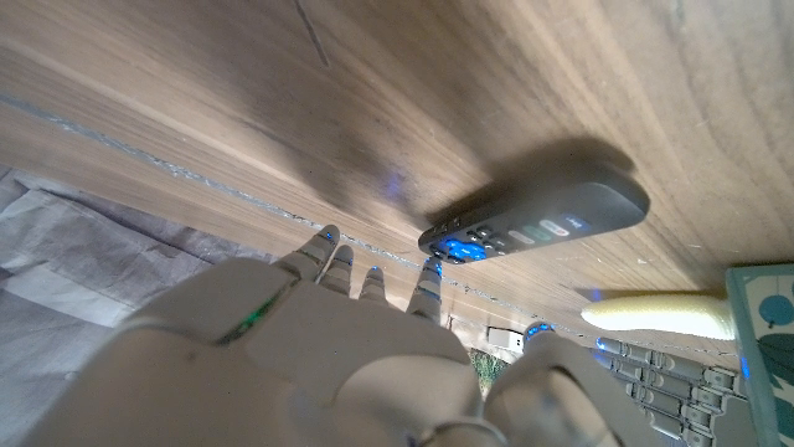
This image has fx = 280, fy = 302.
The actual length of the remote is close to 13 centimeters.
The remote is at a depth of 11 centimeters.
